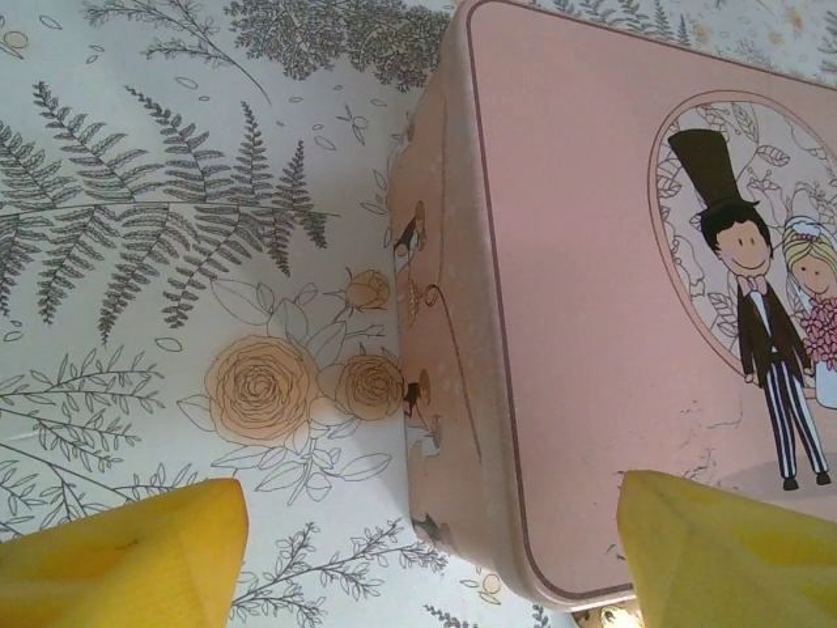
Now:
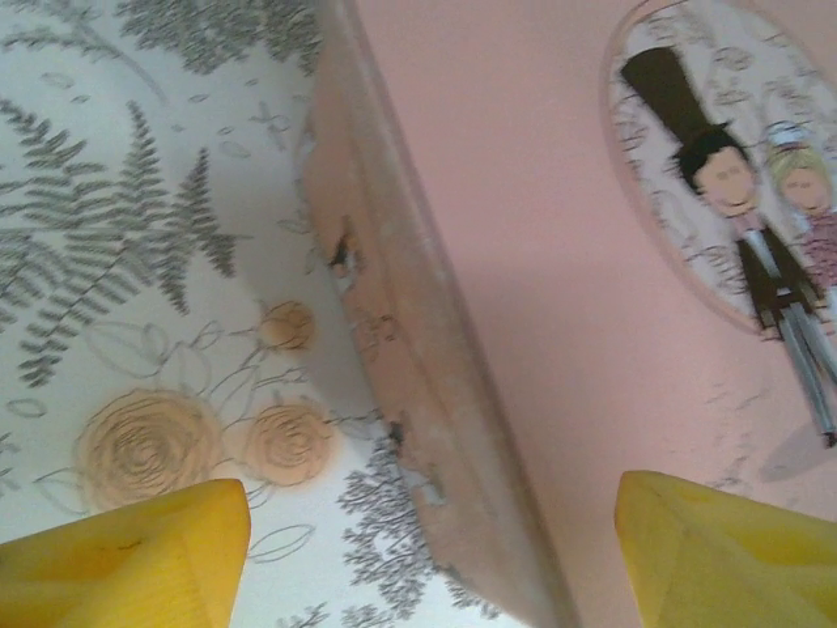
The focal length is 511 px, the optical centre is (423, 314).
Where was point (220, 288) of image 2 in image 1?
[314, 256]
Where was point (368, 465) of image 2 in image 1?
hidden
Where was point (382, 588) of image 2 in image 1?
hidden
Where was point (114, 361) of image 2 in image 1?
[233, 311]
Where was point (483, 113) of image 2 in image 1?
[553, 114]
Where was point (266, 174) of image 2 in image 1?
[350, 164]
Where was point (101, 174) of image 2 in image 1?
[221, 159]
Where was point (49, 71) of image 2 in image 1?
[180, 75]
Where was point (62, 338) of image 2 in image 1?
[194, 290]
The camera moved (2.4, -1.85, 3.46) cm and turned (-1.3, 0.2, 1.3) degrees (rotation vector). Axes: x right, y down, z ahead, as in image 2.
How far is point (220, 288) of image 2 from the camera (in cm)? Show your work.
Same point in image 1: (314, 256)
Lens distortion: small
Without the rotation = (314, 256) rotated by (1.3, -0.2, -1.3) degrees = (310, 247)
Disparity in x = 310 - 220 = 90 px
Pixels from centre = 310 - 423 = -113 px
Depth = (focal length * move right - pixels from centre * move ahead) / disparity = (511 * 2.4 - (-113) * 3.46) / 90 = (1226.4 - (-390.98)) / 90 = 1617.38 / 90 = 18.0 cm
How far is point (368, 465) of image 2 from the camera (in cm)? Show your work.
Same point in image 1: hidden, so can't triangulate
Estimated depth ≈ 17.6 cm
